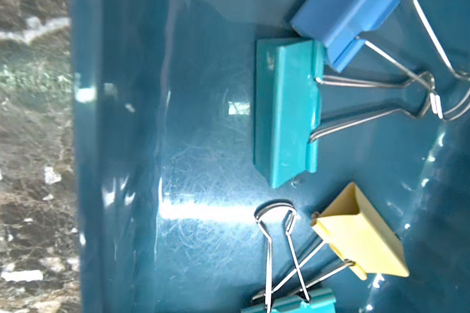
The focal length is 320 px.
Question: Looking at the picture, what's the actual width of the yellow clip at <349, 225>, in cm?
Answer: 2.6 centimetres

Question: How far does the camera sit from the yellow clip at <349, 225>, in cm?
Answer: 14.8 centimetres

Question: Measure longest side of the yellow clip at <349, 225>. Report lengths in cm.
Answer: 5.0 centimetres

